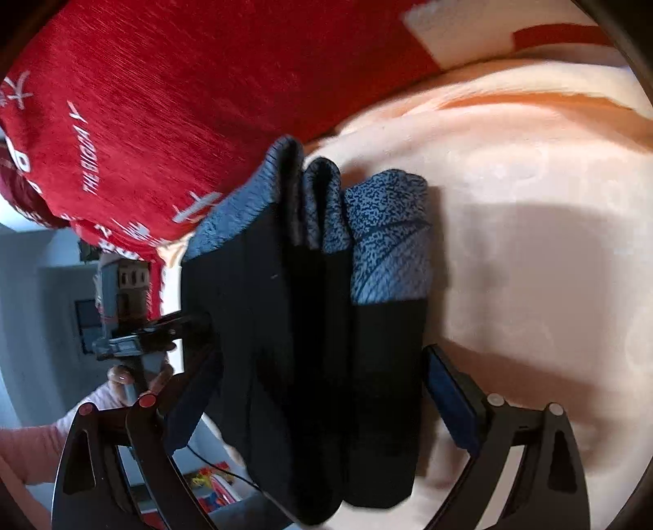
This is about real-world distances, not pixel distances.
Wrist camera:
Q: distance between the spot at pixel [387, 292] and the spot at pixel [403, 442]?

7.3 cm.

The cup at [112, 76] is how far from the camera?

I can't see the cup here.

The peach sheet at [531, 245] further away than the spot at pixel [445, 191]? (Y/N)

N.

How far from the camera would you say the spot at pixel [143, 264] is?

27.7 cm.

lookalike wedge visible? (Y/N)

N.

